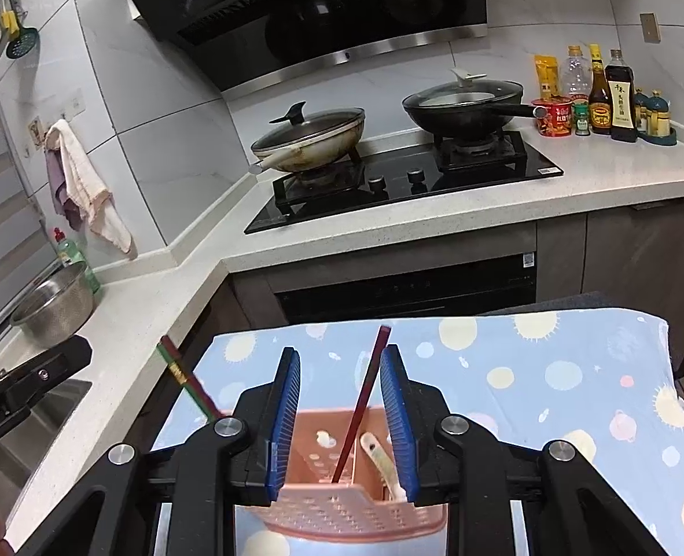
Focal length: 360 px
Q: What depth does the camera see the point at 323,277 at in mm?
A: 775 mm
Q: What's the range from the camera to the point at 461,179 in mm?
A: 759 mm
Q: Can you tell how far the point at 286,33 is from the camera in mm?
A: 869 mm
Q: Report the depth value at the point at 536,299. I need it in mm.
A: 735 mm
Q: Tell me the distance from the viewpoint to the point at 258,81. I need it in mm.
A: 1028 mm
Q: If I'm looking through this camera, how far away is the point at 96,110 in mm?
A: 612 mm
